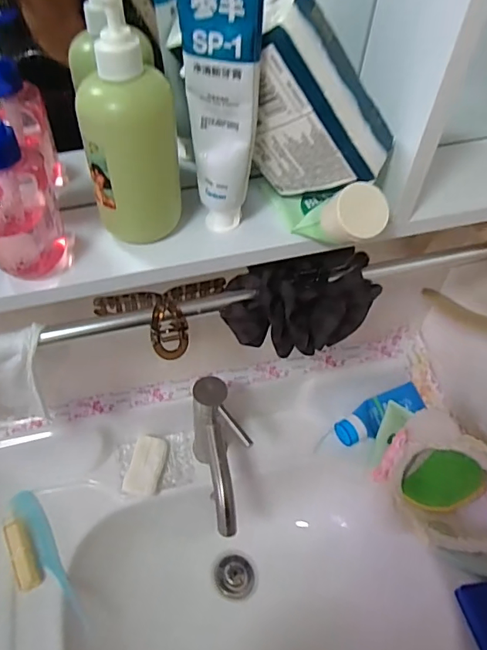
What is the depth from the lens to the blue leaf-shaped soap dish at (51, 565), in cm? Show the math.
Edge pixels: (18, 492), (83, 623)
Actual span parallel to the image plane ≈ 20.0 cm
Span in the image = sqrt((83 - 18)^2 + (623 - 492)^2) = 146 px
Focal length ≈ 470 px
Distance = focal length * actual span / span in the image = 470 * 20.0 / 146 = 64.4 cm
